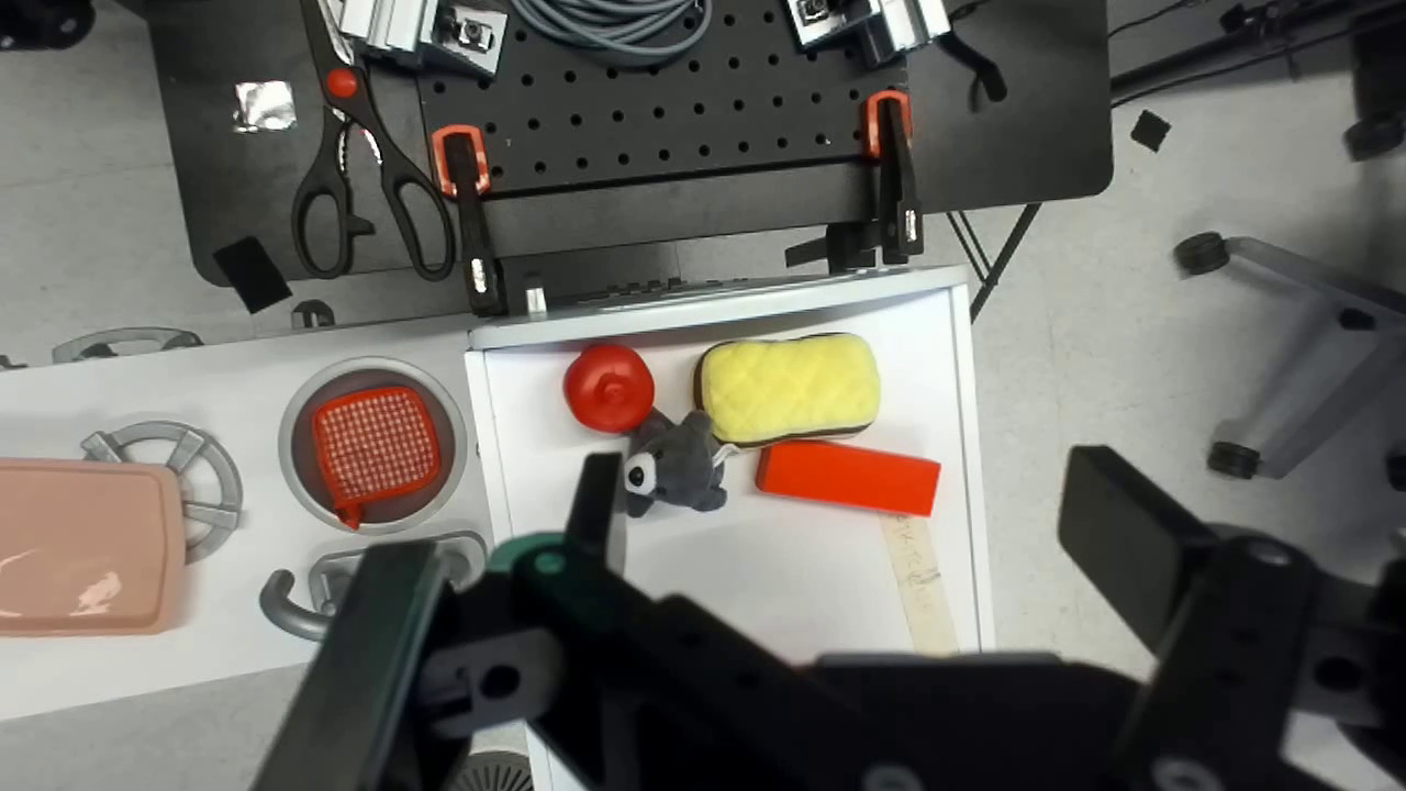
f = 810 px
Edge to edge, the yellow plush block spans 4.4 centimeters.
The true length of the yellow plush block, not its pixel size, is 8.5 centimeters.
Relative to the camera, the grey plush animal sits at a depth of 35.3 centimeters.
